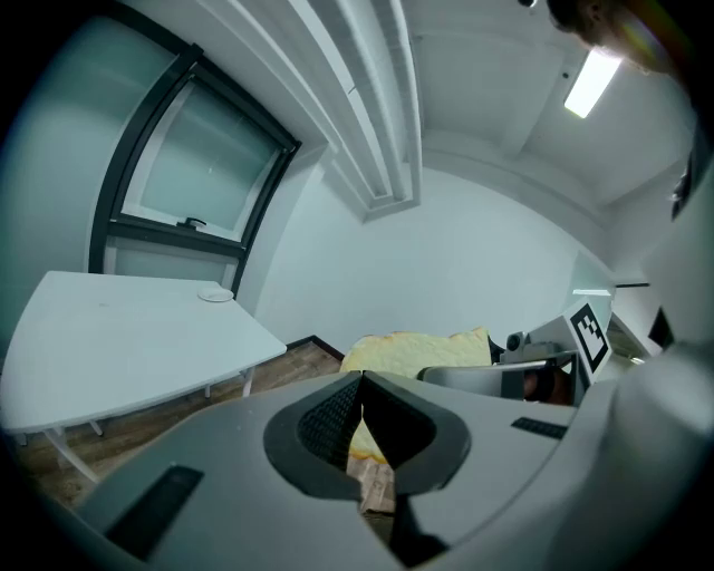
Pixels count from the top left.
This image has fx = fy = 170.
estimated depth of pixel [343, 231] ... 161.1 cm.
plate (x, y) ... [215, 293]
